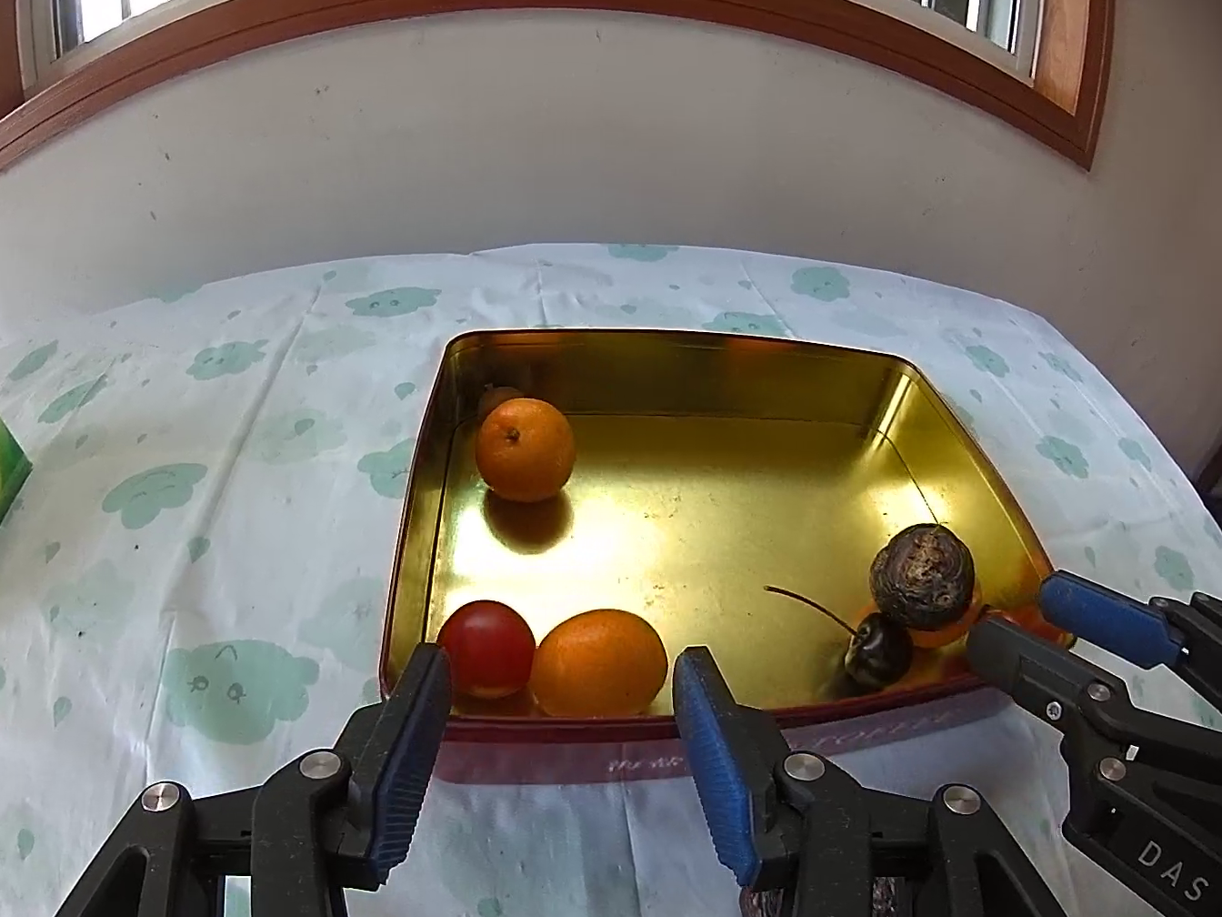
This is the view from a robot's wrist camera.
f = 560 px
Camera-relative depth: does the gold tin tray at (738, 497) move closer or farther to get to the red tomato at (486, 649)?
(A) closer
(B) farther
(A)
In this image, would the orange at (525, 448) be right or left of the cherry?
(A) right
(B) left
(B)
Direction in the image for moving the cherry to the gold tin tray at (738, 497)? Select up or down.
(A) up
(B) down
(A)
